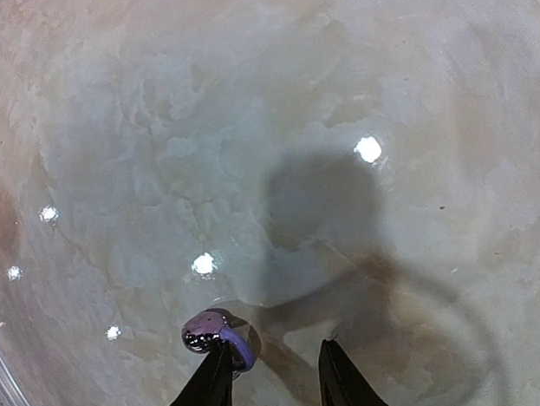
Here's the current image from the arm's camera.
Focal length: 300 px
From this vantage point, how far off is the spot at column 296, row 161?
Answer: 9.5 cm.
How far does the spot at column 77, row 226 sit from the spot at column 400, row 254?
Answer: 14.1 cm.
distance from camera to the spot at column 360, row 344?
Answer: 9.4 cm.
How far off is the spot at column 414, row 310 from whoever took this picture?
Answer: 8.8 cm.
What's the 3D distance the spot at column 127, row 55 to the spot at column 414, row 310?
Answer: 15.4 cm.
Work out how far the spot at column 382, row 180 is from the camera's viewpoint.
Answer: 8.9 cm.
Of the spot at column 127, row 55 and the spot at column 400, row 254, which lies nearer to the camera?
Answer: The spot at column 400, row 254.
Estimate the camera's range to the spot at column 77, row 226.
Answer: 12.3 cm.
